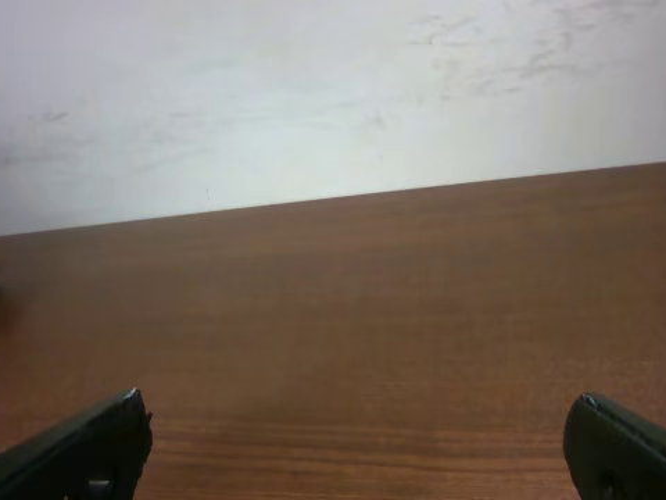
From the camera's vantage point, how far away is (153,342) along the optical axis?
429 millimetres

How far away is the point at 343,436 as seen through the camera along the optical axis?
0.958ft

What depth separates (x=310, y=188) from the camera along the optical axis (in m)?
0.640

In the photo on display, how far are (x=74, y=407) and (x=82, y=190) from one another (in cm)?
44.0

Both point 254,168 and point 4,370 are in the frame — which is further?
point 254,168

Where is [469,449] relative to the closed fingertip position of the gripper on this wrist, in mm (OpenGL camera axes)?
(77, -85, -170)

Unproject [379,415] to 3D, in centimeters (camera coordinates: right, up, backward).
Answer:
(3.1, -11.1, -30.0)

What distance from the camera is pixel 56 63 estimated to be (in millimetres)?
611

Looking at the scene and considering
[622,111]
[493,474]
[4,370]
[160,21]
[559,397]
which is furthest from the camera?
[160,21]

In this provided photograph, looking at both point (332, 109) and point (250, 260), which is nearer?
point (250, 260)

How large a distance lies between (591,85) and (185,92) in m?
0.504

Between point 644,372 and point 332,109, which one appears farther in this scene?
point 332,109

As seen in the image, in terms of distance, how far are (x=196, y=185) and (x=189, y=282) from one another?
20.7 cm

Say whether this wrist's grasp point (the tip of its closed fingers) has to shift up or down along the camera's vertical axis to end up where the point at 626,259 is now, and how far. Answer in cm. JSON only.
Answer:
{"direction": "up", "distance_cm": 2.6}

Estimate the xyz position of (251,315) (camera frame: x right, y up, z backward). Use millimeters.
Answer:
(-76, -63, -433)

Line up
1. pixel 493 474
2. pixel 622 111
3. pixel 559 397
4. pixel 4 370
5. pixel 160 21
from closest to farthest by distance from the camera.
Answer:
pixel 493 474 < pixel 559 397 < pixel 4 370 < pixel 622 111 < pixel 160 21

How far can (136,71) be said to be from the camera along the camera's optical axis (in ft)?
1.959

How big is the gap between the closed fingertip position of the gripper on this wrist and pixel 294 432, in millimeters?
229

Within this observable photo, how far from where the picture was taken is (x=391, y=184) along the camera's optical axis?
0.616 meters

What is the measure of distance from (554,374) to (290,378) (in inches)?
7.50

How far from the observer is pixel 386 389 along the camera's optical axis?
319 mm

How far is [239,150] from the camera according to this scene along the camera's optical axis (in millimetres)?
630

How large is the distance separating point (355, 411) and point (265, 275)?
0.222 meters

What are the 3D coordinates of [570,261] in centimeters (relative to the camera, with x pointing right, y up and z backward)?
(21.7, -1.1, -39.8)

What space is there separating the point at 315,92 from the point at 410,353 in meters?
0.368

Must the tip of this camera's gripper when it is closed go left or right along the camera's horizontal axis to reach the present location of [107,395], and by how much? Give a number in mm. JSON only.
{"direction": "left", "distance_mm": 190}

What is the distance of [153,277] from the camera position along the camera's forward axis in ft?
1.792
